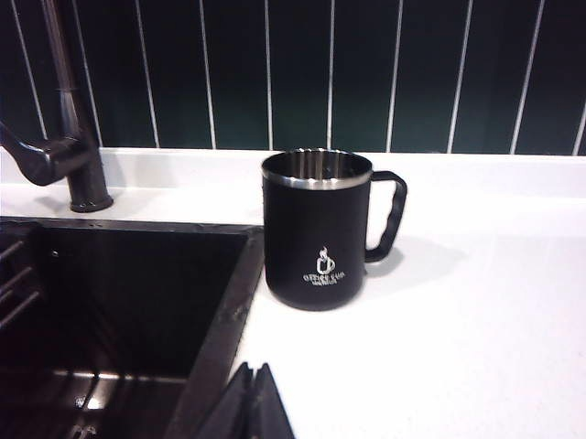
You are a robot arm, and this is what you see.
L/R offset to the black mug at (x=316, y=189):
right 0.7 inches
measured fingertip distance to the handle at (x=381, y=251):
10.6 inches
axial distance tip to the black mug at (x=316, y=189):
7.4 inches
